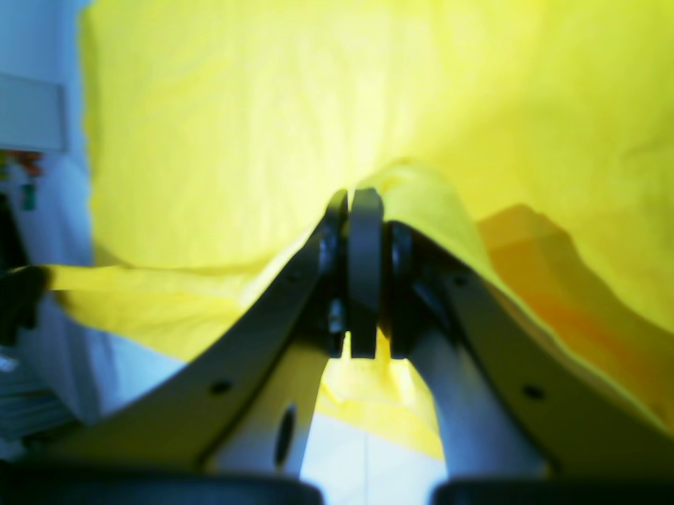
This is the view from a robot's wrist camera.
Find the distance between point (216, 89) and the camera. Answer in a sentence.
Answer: The distance from the camera to point (216, 89) is 34 cm.
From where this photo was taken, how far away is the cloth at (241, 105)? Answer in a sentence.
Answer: From where the picture was taken, the cloth at (241, 105) is about 32 cm away.
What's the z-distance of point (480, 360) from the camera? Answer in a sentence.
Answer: The distance from the camera to point (480, 360) is 6 cm.
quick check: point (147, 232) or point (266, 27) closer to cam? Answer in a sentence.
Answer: Depth-wise, of point (147, 232) and point (266, 27), the nearer is point (266, 27).
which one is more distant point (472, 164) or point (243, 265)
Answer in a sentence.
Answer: When point (472, 164) and point (243, 265) are compared by camera distance, the farther is point (243, 265).
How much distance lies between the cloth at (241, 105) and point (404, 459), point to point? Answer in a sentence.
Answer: The 3D distance between the cloth at (241, 105) and point (404, 459) comes to 29 cm.
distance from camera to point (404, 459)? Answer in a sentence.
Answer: The picture puts point (404, 459) at a depth of 22 cm.
